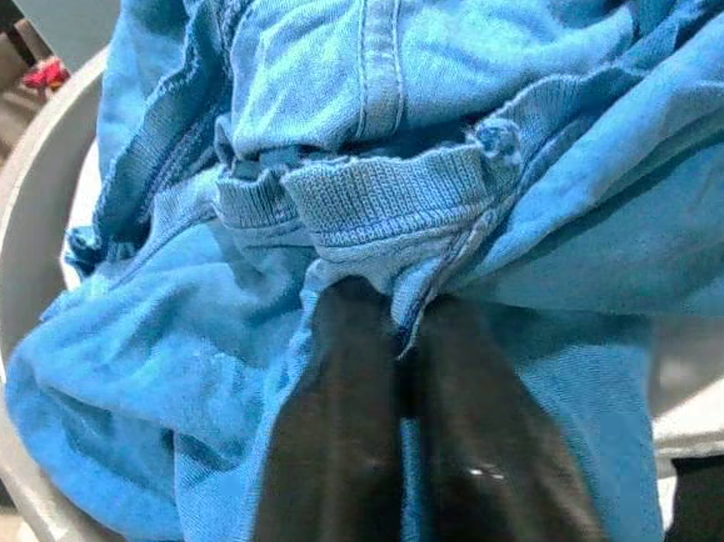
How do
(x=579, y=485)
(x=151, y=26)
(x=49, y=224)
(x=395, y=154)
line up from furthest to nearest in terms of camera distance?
(x=49, y=224) → (x=151, y=26) → (x=395, y=154) → (x=579, y=485)

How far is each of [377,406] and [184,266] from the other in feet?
0.267

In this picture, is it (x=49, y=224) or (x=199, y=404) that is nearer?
(x=199, y=404)

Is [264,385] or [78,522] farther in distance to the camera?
[78,522]

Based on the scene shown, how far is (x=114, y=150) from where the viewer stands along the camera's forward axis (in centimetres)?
18.4

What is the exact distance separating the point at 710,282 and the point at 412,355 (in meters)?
0.078

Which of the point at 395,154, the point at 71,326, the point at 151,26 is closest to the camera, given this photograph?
the point at 395,154

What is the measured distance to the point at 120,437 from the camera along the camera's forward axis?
12.2 cm

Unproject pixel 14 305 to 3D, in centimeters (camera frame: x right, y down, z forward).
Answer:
(-13.8, 1.4, 20.1)

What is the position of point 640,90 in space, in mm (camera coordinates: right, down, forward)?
(48, -31, 87)

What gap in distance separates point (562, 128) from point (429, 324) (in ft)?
0.145

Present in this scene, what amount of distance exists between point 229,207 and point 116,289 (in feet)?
0.160

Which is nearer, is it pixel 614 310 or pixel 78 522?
pixel 614 310

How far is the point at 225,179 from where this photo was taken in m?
0.105

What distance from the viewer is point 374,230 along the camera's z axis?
8.3 centimetres

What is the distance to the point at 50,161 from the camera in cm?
22.9

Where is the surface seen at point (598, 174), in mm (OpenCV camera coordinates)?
(40, -16, 85)

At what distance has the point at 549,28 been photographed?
9.7 cm

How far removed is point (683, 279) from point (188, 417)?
0.359 ft

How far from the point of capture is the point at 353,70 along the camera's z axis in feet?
0.300

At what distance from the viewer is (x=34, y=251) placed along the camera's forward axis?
21.6 cm

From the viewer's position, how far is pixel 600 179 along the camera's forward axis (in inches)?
3.36

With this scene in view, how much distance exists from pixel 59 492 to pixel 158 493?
2.04 inches
